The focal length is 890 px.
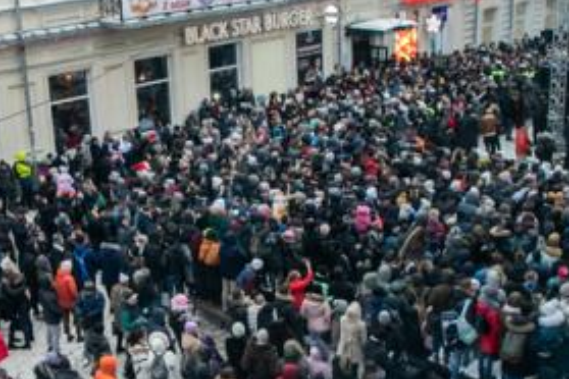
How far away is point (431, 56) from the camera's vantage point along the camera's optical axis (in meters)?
29.3

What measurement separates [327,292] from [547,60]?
1527cm

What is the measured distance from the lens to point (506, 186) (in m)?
16.1

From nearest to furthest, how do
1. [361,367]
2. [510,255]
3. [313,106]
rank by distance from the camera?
1. [361,367]
2. [510,255]
3. [313,106]

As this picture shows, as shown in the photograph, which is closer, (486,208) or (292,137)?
(486,208)

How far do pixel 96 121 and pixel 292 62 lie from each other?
7.12 meters

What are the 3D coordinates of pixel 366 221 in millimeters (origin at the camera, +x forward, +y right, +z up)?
(14601, 1307, -515)

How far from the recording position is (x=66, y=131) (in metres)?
22.8

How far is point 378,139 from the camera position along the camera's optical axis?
19.3m

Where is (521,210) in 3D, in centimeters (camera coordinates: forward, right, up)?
(1497, 385, -36)

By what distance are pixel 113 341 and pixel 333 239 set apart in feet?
12.5

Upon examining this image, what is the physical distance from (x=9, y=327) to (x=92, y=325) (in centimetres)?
242

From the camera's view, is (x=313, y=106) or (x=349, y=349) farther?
(x=313, y=106)

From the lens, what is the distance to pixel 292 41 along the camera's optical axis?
27538 mm

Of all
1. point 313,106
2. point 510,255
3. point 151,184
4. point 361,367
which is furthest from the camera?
point 313,106

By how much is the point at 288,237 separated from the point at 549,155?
932 centimetres

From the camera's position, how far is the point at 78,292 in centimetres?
1387

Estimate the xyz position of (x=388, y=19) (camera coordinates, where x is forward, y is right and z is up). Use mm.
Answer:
(29539, 3350, 5533)

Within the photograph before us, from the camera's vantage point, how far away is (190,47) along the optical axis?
972 inches

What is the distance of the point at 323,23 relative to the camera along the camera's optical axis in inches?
1108

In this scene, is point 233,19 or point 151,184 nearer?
point 151,184

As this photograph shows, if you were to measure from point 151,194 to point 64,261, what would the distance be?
3.62 metres

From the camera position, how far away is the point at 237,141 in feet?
65.1
